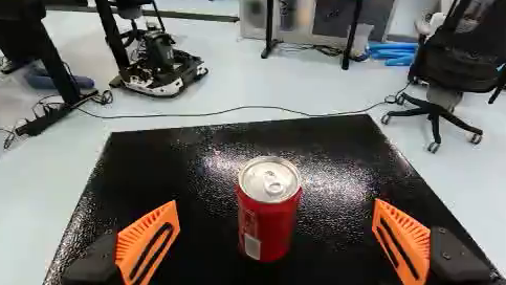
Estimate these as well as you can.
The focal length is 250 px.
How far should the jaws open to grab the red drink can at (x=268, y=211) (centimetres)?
Roughly 5.3 centimetres.
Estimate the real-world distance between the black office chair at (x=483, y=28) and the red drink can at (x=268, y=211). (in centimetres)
approx 172.7 centimetres
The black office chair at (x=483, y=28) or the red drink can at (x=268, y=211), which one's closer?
Going with the red drink can.
